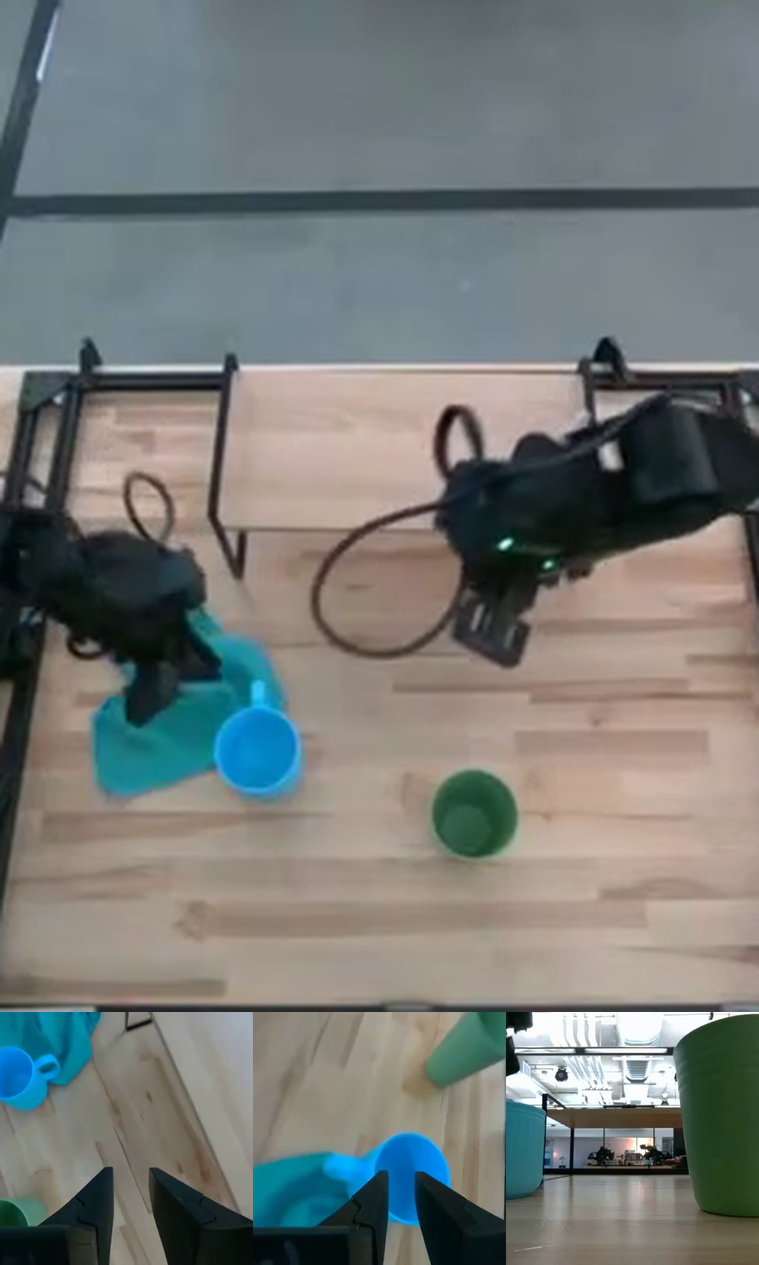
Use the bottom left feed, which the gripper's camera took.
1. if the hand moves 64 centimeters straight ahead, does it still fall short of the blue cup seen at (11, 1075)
No.
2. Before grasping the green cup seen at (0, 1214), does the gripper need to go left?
Yes.
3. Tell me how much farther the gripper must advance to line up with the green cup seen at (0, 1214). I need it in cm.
18.2 centimeters.
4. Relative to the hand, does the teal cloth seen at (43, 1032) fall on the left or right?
Left.
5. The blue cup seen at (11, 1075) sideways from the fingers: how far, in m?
0.195 meters left.
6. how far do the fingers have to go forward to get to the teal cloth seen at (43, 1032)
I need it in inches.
14.3 inches.
